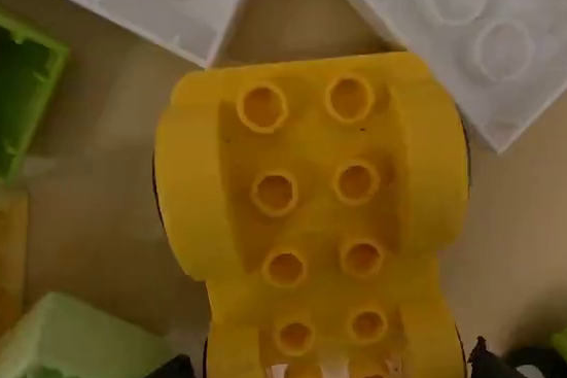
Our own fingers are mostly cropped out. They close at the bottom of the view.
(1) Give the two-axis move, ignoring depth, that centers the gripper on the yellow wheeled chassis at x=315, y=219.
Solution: left 0 cm and up 4 cm
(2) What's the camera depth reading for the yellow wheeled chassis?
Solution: 8 cm
